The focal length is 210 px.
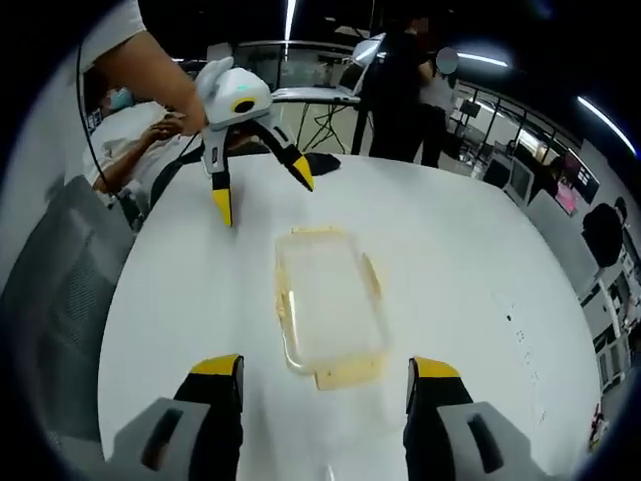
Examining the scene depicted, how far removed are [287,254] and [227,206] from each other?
0.098 m

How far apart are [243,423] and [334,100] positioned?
2.276ft

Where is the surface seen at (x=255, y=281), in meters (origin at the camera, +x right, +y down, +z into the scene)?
(-0.077, 0.030, 0.237)

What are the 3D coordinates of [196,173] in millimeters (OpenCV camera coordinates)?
(-285, -185, 393)

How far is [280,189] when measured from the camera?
0.369m

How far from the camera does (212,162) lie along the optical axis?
0.219 m

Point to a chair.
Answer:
(60, 291)

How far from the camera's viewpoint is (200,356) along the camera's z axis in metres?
0.168

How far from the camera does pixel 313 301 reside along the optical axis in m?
0.228

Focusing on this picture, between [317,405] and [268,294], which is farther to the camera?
[268,294]

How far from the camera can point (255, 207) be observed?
12.85 inches

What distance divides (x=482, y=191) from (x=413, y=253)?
1.786 feet

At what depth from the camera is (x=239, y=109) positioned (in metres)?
0.180

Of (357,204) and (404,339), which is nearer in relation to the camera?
(404,339)

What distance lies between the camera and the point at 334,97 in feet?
1.582

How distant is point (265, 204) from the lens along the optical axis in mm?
334

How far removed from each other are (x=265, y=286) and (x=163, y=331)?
0.445 ft

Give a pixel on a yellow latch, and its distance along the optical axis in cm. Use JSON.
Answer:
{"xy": [349, 373], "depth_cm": 17.9}

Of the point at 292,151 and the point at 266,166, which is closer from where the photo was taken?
the point at 292,151
